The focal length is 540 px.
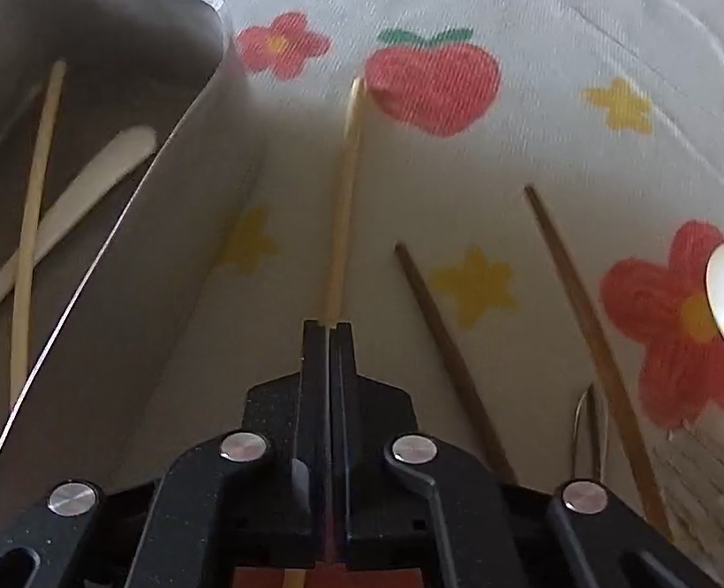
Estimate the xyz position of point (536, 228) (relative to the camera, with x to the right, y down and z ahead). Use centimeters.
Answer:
(5.4, -1.9, 16.2)

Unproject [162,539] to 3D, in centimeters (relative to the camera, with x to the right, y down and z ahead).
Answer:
(-2.5, 3.3, 6.3)

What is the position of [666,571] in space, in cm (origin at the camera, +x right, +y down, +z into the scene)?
(3.9, 3.7, 5.5)

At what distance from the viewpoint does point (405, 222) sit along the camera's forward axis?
164 mm

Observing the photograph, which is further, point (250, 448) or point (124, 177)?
point (124, 177)

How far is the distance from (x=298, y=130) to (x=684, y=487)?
0.169 m

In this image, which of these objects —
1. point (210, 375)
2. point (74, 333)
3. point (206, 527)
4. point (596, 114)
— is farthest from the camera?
point (596, 114)

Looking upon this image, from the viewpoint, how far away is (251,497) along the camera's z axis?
7.7cm

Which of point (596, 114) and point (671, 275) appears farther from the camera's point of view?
point (596, 114)

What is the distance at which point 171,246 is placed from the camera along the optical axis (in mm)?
130

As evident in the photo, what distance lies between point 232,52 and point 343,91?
0.209ft

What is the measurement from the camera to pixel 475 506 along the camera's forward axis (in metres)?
0.071

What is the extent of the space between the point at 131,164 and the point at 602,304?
0.509 feet

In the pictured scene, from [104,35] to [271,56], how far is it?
0.064 metres

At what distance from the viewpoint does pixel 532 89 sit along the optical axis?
0.590 feet

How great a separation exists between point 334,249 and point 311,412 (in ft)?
0.251

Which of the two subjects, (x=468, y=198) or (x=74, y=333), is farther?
(x=468, y=198)

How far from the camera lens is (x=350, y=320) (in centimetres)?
15.5

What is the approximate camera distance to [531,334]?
0.151 metres

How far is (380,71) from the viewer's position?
0.185 metres

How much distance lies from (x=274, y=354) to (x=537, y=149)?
10.7 cm

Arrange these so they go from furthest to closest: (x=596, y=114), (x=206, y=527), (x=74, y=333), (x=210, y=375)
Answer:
1. (x=596, y=114)
2. (x=210, y=375)
3. (x=74, y=333)
4. (x=206, y=527)

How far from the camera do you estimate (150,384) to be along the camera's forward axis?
0.478 ft
